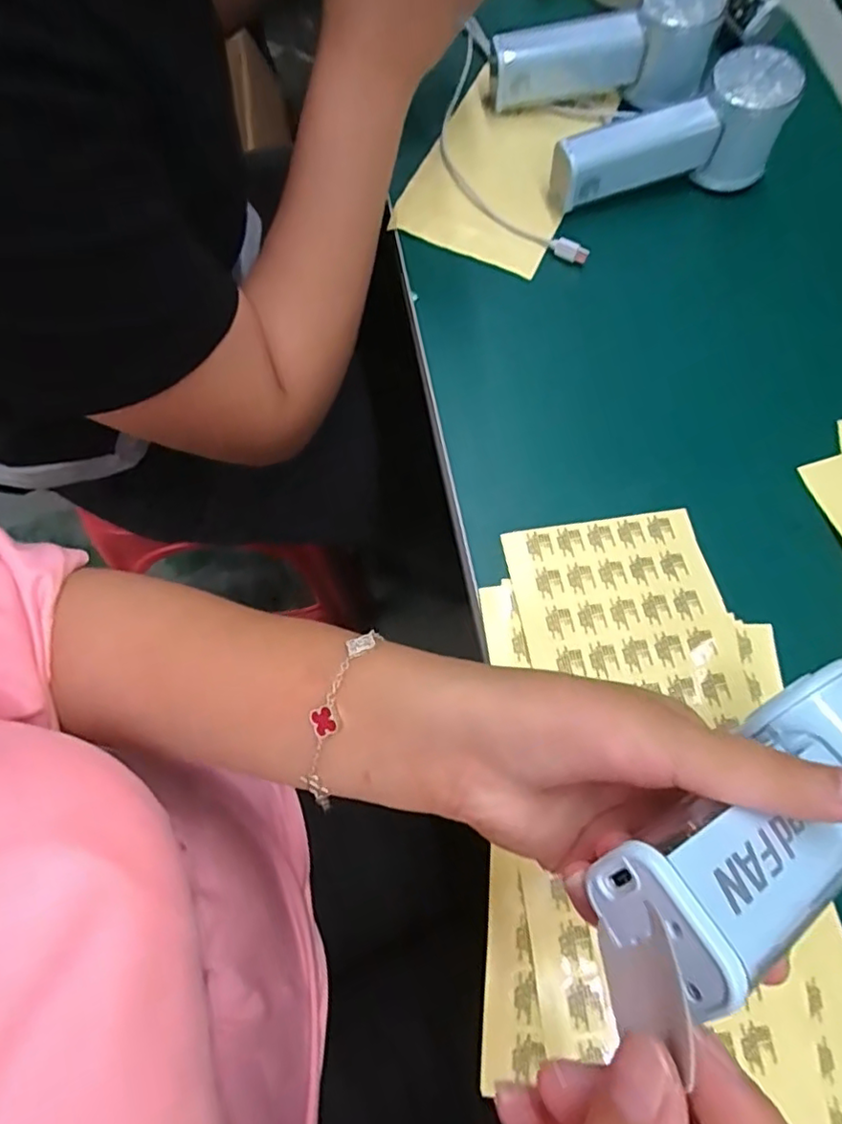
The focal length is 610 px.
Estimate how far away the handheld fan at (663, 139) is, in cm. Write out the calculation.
Opposite edges: (552, 205), (804, 73)
True size ~ 18.4 cm
Apparent size = sqrt((804 - 552)**2 + (205 - 73)**2) = 284 px
Depth = focal length * true size / apparent size = 610 * 18.4 / 284 = 39.5 cm
